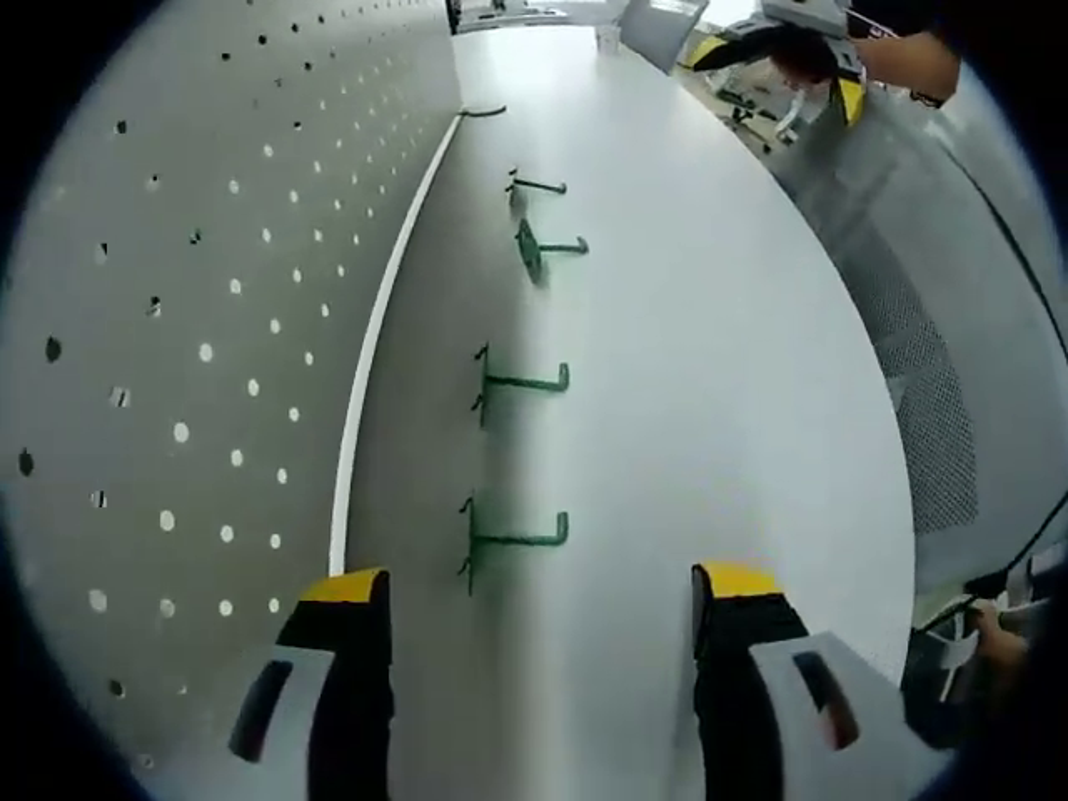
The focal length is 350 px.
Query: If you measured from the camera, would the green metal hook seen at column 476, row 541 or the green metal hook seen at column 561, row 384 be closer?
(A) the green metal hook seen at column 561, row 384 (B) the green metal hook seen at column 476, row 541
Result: B
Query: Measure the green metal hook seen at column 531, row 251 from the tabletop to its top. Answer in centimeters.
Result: 1.7 centimetres
